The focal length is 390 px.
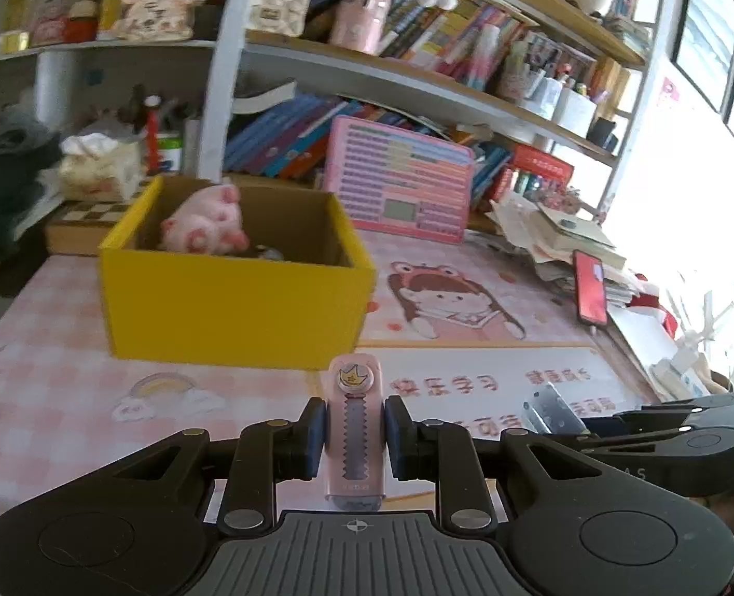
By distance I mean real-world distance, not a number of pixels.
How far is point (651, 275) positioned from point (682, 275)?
37.2cm

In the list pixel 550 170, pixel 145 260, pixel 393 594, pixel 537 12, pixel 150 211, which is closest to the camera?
pixel 393 594

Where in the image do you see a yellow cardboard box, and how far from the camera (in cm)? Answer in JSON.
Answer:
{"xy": [236, 302], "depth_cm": 31.4}

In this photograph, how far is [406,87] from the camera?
33.71 inches

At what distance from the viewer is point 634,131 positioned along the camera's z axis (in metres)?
0.756

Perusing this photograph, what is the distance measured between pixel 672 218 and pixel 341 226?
1743 mm

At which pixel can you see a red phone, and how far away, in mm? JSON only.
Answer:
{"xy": [591, 286], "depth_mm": 663}

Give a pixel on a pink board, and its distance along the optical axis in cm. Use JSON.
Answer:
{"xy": [399, 183], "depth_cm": 74.7}

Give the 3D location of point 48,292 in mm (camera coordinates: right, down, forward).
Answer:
(-384, -11, 351)

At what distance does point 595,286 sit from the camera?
2.181ft

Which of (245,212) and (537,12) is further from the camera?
(537,12)

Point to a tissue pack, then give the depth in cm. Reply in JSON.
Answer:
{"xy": [98, 167], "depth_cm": 43.8}

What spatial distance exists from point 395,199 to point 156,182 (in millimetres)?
466

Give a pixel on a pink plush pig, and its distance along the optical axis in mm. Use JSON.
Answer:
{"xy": [205, 222], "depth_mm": 383}

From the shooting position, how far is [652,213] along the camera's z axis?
132.3cm

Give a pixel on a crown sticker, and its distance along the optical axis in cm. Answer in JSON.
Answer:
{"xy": [355, 376], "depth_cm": 13.2}

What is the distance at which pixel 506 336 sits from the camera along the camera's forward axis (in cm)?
54.0

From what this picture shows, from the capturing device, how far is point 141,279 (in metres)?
0.278

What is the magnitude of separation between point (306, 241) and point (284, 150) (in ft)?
1.033

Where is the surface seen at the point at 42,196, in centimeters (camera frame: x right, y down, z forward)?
(-50.1, -16.5, 42.8)

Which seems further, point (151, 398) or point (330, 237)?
point (330, 237)

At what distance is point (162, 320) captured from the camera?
303 millimetres

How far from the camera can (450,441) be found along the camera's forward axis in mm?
88
